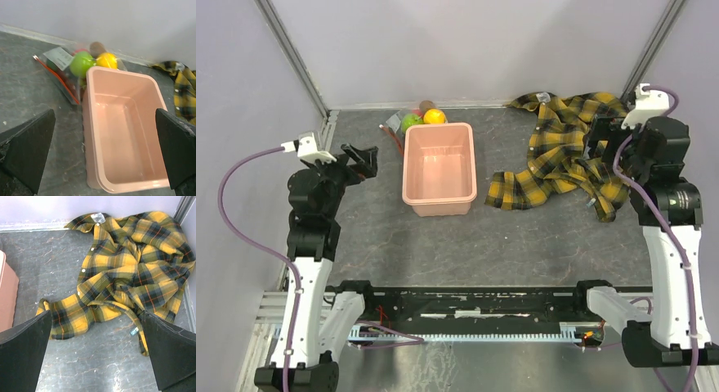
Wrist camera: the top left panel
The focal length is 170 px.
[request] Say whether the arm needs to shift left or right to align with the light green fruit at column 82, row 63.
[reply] Left.
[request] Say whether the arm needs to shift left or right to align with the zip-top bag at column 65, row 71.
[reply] Left.
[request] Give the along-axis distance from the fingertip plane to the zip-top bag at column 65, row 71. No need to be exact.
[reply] 0.27 metres.
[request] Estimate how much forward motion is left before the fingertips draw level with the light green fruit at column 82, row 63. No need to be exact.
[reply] 0.28 metres.
